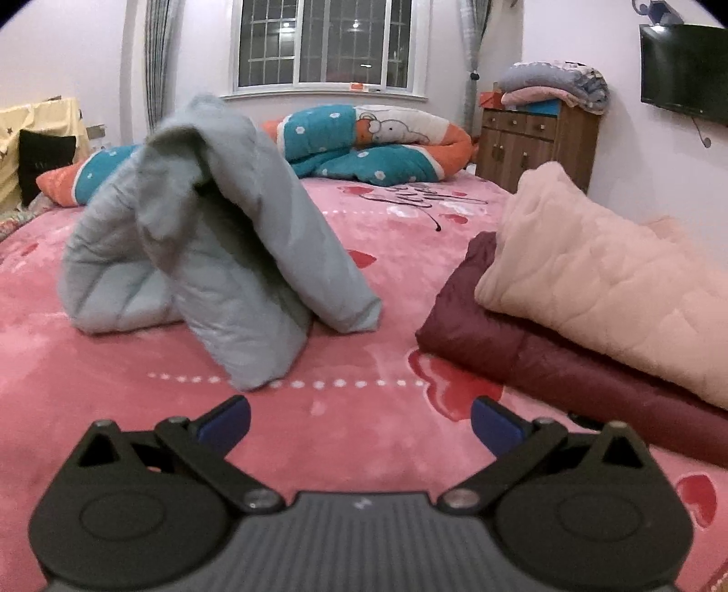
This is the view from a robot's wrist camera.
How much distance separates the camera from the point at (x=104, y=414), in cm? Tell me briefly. Approximately 20.9 cm.
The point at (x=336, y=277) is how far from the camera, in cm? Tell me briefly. 27.2 cm, roughly.
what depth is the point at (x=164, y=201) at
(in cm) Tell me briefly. Depth: 16.2 cm.
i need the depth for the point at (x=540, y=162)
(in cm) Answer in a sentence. The camera is 139.4 cm from the point at (x=540, y=162).
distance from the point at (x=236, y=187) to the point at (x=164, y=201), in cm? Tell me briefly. ~4.4 cm
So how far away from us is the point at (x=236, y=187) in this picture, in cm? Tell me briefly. Around 17.5 cm.
